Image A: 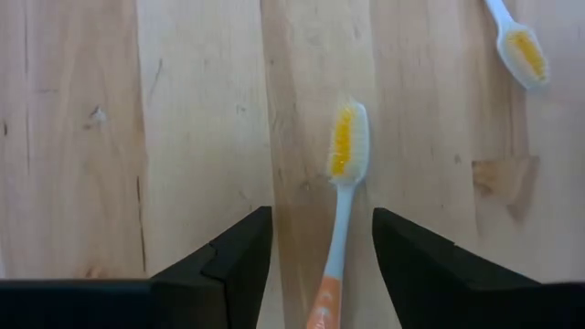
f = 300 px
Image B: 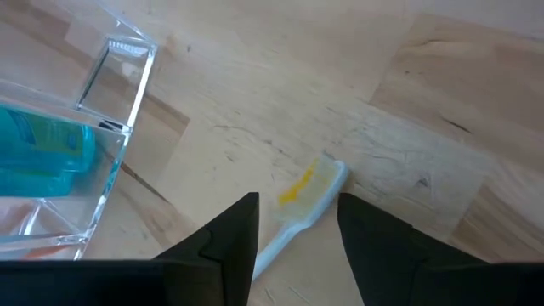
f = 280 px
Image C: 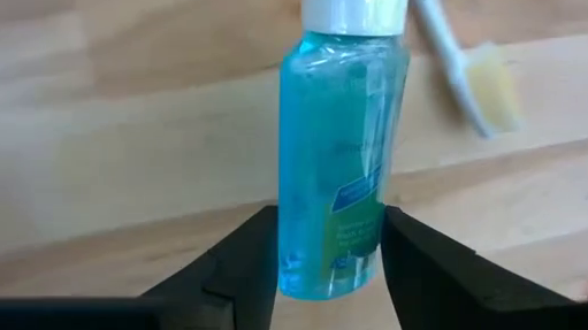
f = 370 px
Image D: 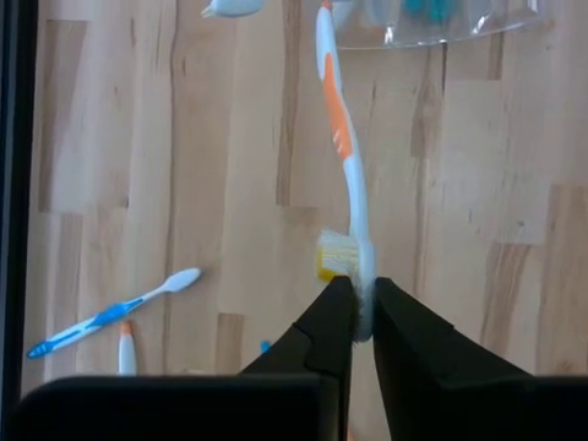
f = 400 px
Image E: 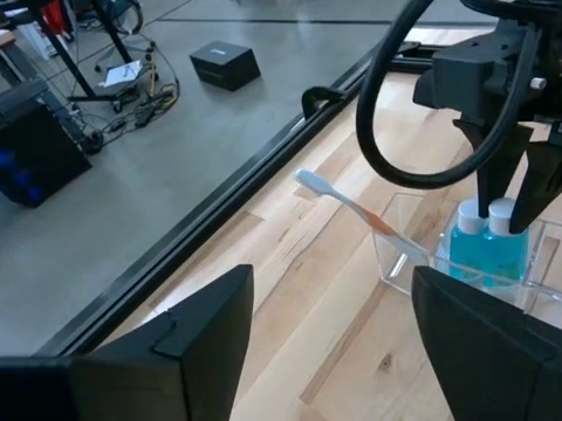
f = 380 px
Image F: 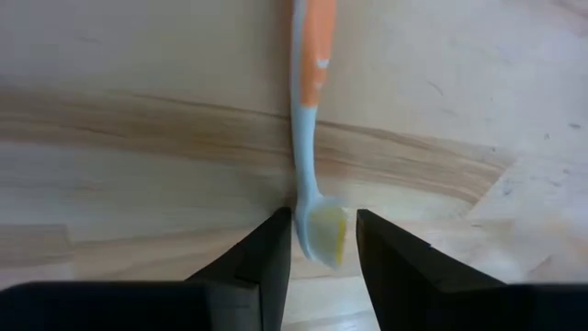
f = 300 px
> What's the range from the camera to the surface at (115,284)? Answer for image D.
36.4 centimetres
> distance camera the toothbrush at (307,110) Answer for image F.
7.9 centimetres
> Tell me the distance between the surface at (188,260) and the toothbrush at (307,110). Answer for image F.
7.3 centimetres
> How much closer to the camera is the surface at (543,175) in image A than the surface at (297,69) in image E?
271.1 centimetres
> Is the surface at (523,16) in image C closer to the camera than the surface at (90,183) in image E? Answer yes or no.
yes
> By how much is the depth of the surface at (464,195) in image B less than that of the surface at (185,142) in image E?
244.7 centimetres
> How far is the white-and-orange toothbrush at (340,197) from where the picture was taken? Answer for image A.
11.7 centimetres
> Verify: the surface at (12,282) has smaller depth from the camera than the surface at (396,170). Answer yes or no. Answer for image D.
no
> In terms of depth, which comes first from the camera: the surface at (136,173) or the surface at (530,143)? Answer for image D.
the surface at (530,143)
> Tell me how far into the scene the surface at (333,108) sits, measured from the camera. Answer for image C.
8.2 centimetres
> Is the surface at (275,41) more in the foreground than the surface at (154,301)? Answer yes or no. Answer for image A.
no
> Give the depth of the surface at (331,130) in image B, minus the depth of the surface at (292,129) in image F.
3.4 centimetres
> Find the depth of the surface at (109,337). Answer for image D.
36.6 centimetres
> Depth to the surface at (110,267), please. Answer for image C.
13.4 centimetres
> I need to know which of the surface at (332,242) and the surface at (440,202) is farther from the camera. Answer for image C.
the surface at (440,202)
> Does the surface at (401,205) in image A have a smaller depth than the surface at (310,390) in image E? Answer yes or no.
yes
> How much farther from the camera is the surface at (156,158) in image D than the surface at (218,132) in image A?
24.8 centimetres
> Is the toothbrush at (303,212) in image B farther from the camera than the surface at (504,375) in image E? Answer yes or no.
yes
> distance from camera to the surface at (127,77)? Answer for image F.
6.5 centimetres
